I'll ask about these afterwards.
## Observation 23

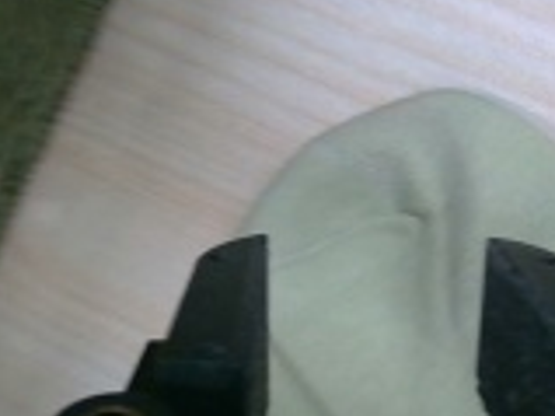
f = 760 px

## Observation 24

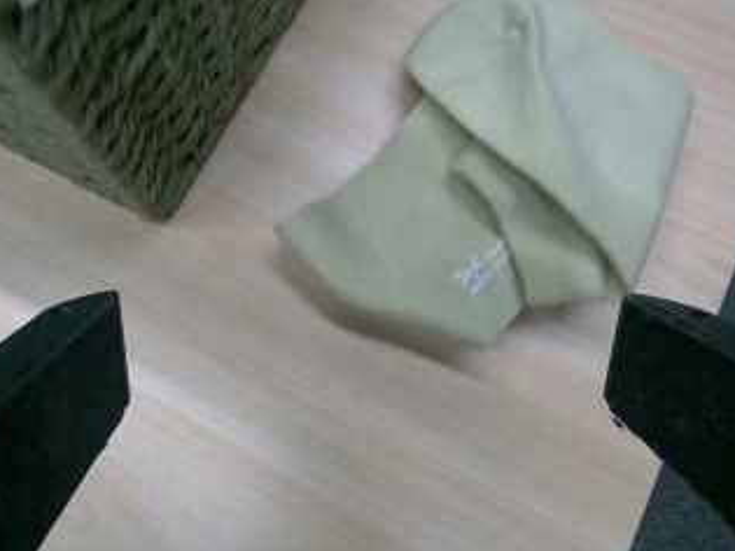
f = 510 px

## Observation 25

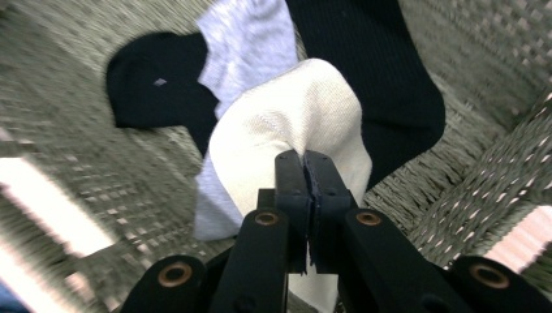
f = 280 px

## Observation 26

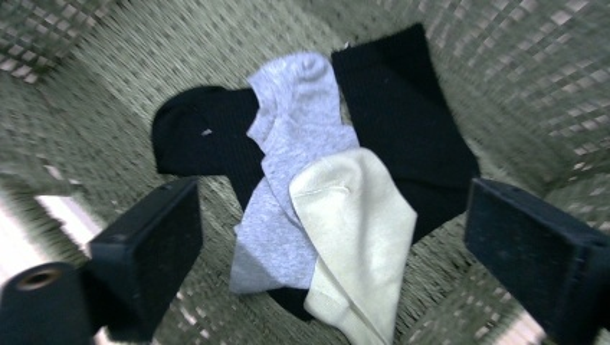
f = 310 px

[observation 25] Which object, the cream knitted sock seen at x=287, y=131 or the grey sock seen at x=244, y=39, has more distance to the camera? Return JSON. {"value": "grey sock"}
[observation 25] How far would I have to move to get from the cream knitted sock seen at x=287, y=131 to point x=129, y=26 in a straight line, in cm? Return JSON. {"value_cm": 18.1}
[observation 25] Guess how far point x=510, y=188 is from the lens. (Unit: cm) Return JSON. {"value_cm": 15.4}
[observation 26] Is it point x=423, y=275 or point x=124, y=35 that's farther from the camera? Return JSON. {"value": "point x=124, y=35"}
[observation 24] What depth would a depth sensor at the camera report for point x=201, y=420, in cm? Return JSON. {"value_cm": 17.5}
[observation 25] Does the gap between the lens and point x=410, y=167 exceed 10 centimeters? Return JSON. {"value": true}
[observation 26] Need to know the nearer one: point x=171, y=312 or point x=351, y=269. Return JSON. {"value": "point x=171, y=312"}
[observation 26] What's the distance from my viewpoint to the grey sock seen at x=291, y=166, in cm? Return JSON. {"value_cm": 22.3}
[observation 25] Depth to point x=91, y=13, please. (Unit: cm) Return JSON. {"value_cm": 23.3}
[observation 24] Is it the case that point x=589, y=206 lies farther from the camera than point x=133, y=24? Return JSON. {"value": true}
